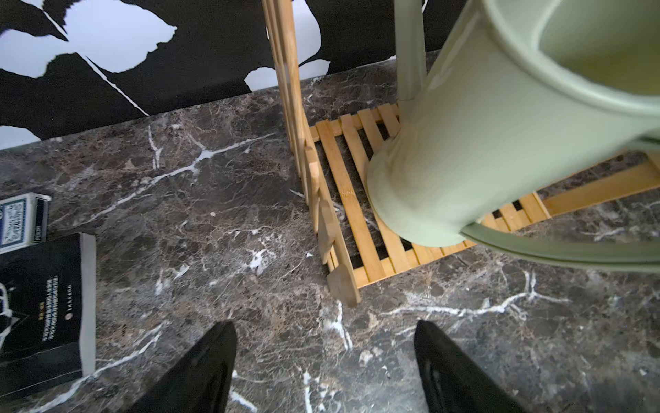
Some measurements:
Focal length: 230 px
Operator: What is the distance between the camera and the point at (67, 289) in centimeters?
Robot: 25.7 centimetres
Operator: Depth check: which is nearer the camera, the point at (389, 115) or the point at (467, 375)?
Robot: the point at (467, 375)
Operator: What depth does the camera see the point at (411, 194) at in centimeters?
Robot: 22.2 centimetres
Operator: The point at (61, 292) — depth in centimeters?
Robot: 25.6 centimetres
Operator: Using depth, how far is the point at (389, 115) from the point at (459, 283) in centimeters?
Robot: 22.7 centimetres
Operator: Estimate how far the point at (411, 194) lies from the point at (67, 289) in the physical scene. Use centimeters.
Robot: 38.5 centimetres
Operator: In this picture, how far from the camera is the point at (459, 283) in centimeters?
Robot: 28.2 centimetres
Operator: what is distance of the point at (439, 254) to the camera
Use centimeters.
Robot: 27.4 centimetres
